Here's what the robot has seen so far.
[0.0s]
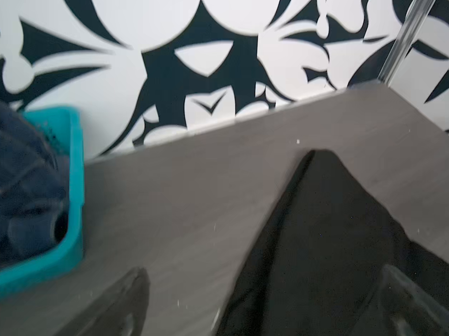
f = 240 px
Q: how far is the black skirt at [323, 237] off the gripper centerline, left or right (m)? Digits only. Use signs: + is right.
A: 0.115
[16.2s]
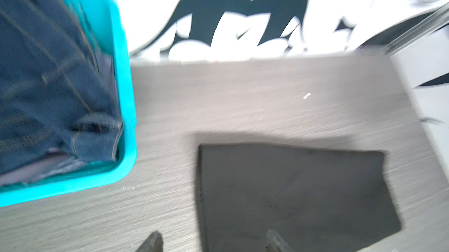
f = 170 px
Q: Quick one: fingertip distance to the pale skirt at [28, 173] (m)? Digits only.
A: 0.251
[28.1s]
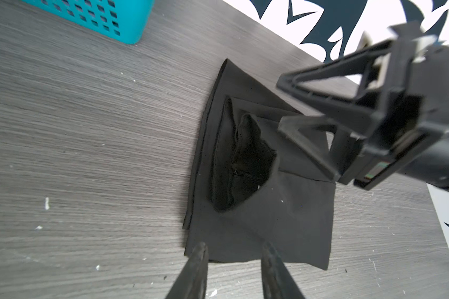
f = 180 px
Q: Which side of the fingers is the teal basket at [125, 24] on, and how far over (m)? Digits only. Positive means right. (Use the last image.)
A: -0.113
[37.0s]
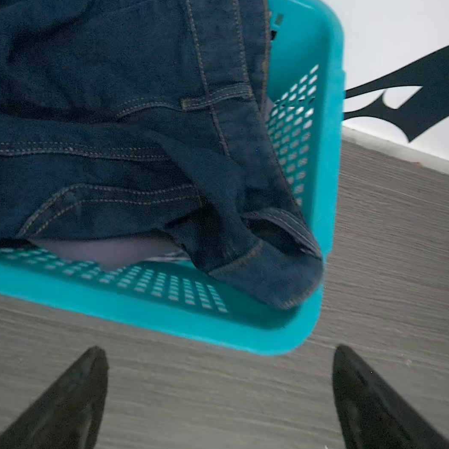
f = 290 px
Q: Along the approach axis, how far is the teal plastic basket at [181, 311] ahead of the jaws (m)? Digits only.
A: 0.054
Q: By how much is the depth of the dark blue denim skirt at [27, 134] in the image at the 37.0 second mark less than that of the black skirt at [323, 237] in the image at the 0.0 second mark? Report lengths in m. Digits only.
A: 0.230
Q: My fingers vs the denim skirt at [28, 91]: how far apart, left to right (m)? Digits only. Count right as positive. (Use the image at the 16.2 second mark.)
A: -0.248
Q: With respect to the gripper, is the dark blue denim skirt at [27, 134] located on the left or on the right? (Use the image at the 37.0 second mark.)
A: left
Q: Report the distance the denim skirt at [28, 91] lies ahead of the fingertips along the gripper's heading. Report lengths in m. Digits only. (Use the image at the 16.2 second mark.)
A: 0.181
